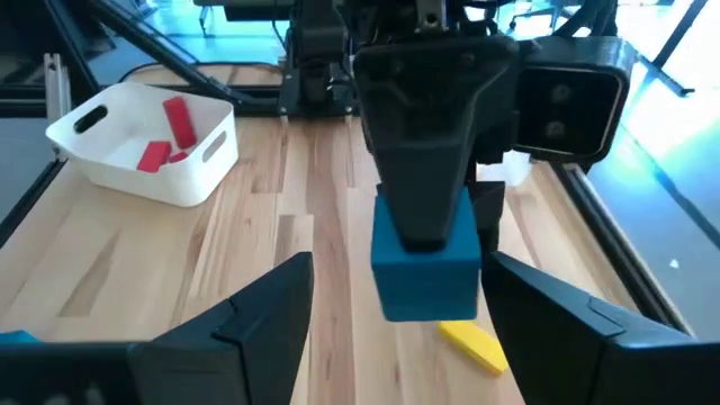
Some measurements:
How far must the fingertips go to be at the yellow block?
11.4 in

